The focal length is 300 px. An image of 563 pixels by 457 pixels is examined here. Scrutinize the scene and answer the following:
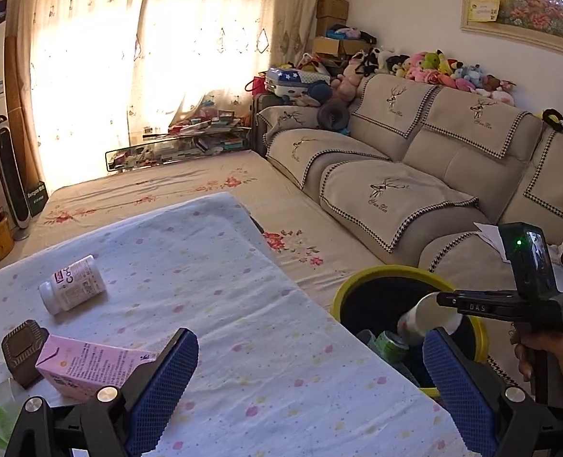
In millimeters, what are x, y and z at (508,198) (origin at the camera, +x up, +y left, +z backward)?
(169, -1071, -1103)

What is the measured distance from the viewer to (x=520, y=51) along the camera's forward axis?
1034mm

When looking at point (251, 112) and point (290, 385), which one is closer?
point (290, 385)

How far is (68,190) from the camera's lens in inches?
76.73

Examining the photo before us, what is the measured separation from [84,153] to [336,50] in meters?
2.39

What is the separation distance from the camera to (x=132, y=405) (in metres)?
0.06

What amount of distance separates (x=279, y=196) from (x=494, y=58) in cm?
162.2

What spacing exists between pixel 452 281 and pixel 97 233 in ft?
3.12

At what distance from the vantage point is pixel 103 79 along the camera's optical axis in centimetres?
202.6

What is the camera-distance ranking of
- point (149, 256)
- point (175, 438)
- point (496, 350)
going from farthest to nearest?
point (496, 350), point (149, 256), point (175, 438)

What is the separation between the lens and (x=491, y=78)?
49.10 inches

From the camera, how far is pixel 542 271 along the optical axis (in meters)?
0.21

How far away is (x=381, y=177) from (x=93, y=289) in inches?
48.73

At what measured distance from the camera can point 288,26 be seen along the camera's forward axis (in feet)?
7.88

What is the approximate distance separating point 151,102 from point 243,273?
103.47 inches

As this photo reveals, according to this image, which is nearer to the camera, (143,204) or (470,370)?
(470,370)

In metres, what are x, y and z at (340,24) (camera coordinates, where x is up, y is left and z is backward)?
(1.975, -0.510, -2.305)

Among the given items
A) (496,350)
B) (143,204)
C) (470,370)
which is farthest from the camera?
(143,204)

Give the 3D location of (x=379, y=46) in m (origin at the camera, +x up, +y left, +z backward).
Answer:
(1.590, -0.789, -2.091)

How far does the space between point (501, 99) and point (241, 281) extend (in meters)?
1.71

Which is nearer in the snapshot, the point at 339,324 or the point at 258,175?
the point at 339,324

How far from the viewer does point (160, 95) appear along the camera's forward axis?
7.759ft

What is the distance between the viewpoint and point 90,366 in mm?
180
